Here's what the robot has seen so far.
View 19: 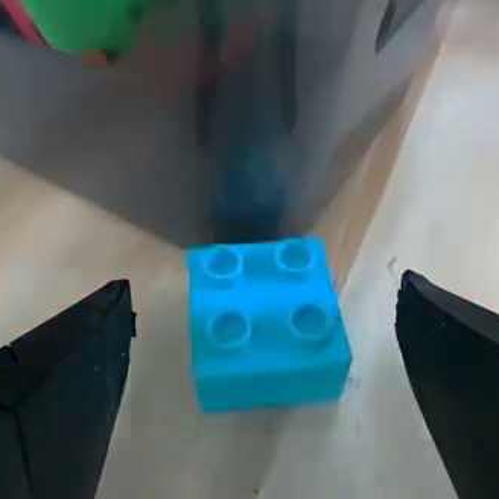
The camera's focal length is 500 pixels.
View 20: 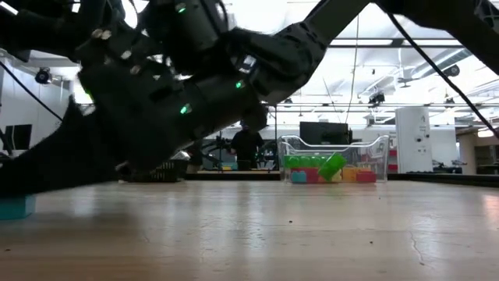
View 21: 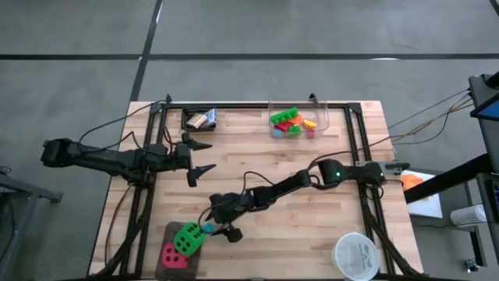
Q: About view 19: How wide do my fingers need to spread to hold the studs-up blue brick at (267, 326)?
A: 30 mm
